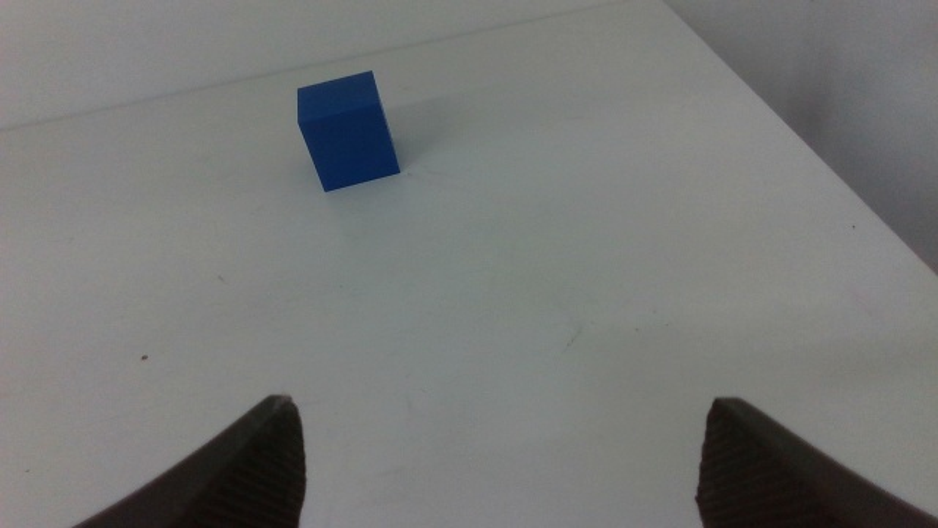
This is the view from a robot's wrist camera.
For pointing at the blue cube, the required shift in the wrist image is up.
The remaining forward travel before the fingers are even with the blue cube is 308 millimeters.
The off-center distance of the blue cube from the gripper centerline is 84 millimeters left.
